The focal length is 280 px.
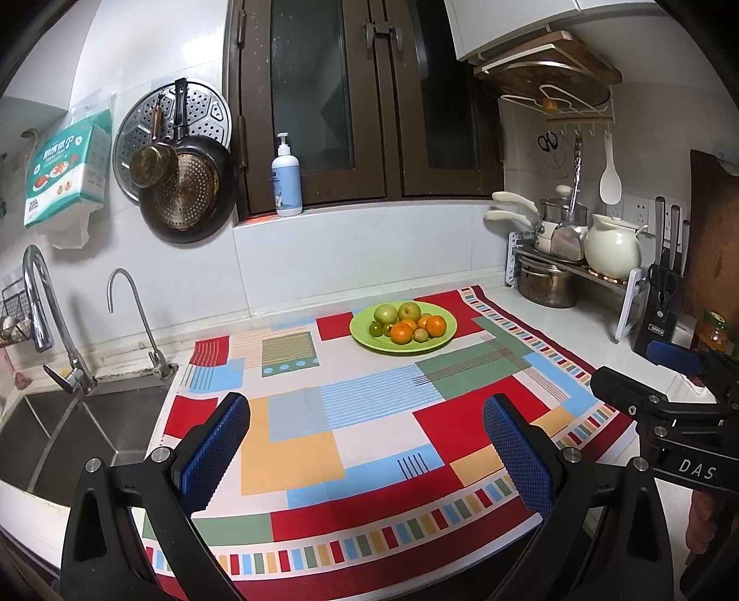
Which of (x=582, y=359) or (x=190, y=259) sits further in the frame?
(x=190, y=259)

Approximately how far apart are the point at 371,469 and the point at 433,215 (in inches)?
22.60

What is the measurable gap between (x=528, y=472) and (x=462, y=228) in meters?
0.709

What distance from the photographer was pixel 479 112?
631mm

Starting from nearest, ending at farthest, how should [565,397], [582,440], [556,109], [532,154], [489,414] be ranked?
[489,414] → [582,440] → [565,397] → [556,109] → [532,154]

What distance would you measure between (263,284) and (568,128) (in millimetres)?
895

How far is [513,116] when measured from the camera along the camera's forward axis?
60.4 cm

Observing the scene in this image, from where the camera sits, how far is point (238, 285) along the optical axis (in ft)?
1.896

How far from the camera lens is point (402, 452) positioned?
31.3 centimetres

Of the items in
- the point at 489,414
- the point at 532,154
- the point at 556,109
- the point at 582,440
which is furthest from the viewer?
the point at 532,154

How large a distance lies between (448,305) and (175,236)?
636mm

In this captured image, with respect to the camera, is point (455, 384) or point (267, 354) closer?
point (455, 384)

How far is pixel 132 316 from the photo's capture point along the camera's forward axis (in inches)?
20.18

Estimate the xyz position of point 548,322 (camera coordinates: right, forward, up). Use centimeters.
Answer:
(42.7, 56.6, -2.1)

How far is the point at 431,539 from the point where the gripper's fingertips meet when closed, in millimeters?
206

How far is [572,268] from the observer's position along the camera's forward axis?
0.529m

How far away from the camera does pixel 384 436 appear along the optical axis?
33.9 centimetres

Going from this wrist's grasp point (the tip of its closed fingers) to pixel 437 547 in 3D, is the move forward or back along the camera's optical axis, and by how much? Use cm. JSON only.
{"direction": "forward", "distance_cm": 6.4}

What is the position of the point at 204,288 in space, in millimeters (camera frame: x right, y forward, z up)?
(-359, 555, 56)

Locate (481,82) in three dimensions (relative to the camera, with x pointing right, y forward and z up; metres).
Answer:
(0.346, 0.589, 0.696)

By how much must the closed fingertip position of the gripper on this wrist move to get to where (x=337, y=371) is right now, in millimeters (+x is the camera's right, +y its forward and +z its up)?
(-48, 346, -63)

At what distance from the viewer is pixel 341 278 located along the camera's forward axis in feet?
2.124

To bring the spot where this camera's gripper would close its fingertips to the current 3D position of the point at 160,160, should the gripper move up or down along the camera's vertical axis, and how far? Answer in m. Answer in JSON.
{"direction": "up", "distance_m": 0.307}

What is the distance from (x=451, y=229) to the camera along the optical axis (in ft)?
2.234

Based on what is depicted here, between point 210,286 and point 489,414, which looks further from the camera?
point 210,286

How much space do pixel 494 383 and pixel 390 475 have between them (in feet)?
0.750
